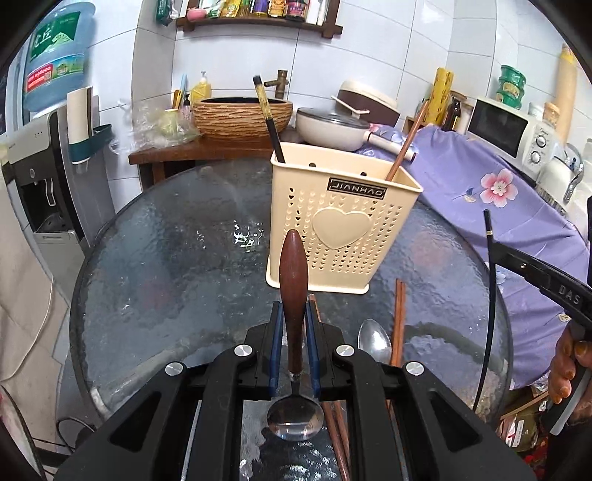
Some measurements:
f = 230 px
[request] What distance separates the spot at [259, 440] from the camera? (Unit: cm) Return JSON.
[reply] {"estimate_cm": 14}
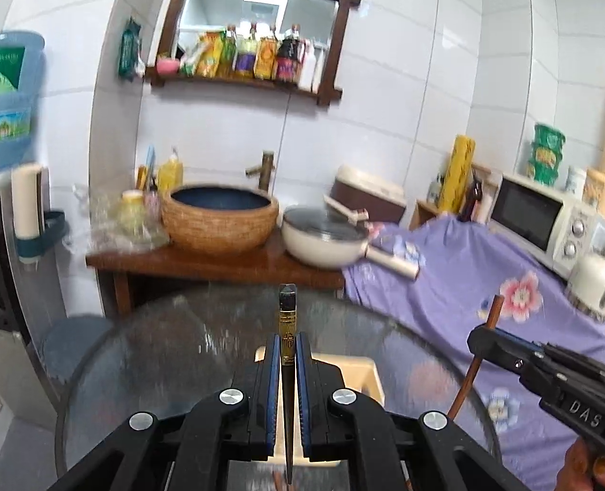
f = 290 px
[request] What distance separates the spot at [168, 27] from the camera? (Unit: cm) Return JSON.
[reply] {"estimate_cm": 82}
